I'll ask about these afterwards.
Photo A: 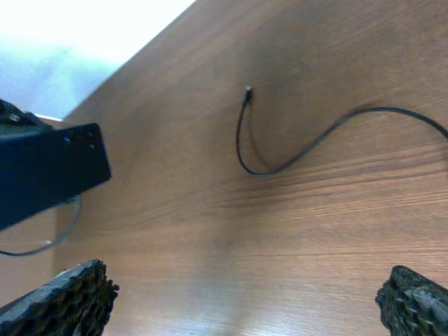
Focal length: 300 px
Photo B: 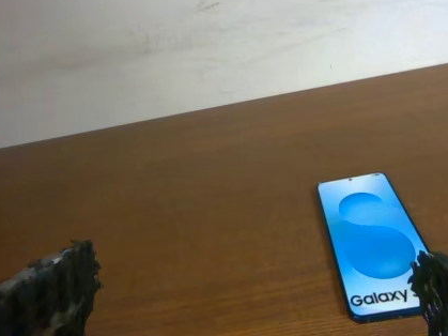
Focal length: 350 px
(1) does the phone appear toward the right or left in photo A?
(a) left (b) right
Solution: (a) left
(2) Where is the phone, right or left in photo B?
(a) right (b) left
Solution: (a) right
